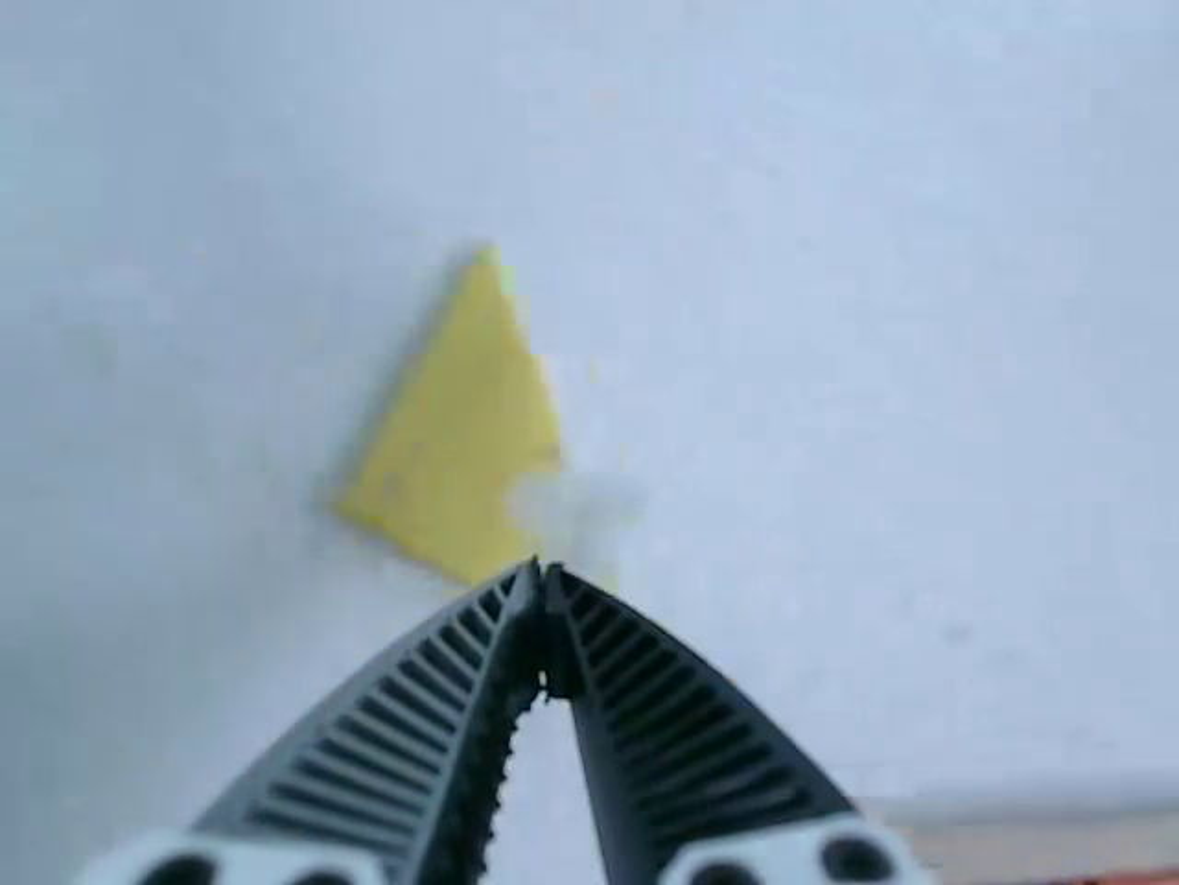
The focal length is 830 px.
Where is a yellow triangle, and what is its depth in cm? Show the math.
Pixel: (463, 434)
Edge pixels: (397, 370), (559, 465)
Apparent size = √((559 - 397)² + (465 - 370)²) = 188 px
True size ≈ 4.1 cm
Distance = focal length · true size / apparent size = 830 · 4.1 / 188 = 18.1 cm
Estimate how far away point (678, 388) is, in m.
0.191
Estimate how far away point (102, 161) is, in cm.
18.3
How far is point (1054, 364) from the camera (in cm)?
20.7
